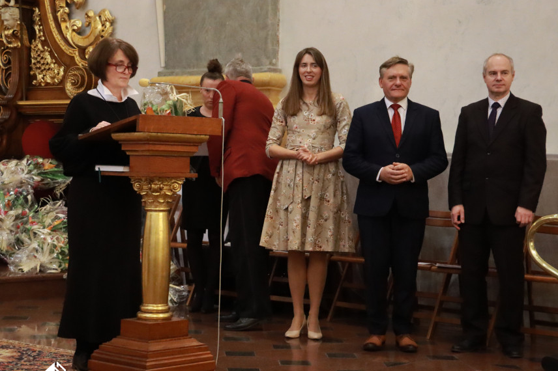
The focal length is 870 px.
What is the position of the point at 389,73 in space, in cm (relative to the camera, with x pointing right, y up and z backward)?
(67, 67, -524)

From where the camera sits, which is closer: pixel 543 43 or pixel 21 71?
pixel 543 43

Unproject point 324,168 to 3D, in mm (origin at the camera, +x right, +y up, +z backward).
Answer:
(287, 108, -5441)

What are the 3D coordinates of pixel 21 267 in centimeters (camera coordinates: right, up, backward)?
(-217, -69, -736)

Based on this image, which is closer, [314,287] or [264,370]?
[264,370]

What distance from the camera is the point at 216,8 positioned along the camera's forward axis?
7.84 meters

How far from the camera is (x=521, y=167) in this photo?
5106 mm

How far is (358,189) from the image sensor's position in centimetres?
536

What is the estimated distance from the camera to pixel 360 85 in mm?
6977

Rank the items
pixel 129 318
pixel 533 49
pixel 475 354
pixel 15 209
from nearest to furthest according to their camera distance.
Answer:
pixel 129 318 → pixel 475 354 → pixel 533 49 → pixel 15 209

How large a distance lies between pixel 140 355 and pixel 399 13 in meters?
3.80

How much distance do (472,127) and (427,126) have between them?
27 cm

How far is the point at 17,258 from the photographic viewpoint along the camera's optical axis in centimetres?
746

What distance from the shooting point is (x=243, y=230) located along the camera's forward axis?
5.69 metres

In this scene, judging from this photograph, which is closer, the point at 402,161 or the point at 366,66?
the point at 402,161

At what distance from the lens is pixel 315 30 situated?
23.9 ft

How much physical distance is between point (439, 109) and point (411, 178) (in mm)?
1561

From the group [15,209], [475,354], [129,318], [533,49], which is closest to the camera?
[129,318]

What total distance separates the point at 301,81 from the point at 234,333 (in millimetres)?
1672

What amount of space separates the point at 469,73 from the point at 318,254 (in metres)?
1.90

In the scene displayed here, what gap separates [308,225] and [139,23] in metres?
4.02

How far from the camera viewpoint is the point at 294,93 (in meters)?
5.47

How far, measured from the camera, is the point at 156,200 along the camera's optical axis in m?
4.05
